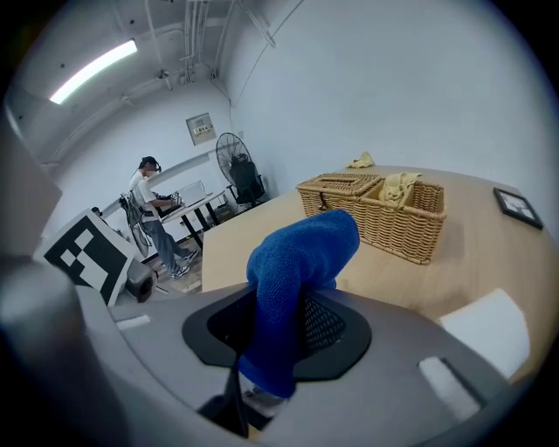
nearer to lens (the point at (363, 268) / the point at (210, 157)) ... The point at (363, 268)
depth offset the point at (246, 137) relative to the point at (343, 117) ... 1492 millimeters
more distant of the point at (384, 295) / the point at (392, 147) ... The point at (392, 147)
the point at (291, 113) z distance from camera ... 1090 millimeters
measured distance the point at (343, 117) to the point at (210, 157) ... 2602 millimeters
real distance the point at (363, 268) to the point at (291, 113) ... 1451 millimeters
